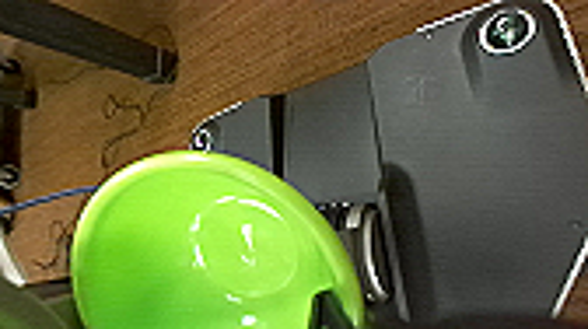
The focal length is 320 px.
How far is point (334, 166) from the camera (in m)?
0.53
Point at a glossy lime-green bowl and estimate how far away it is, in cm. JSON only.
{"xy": [208, 250], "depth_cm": 15.9}
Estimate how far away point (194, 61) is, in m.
0.93
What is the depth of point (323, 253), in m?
0.13
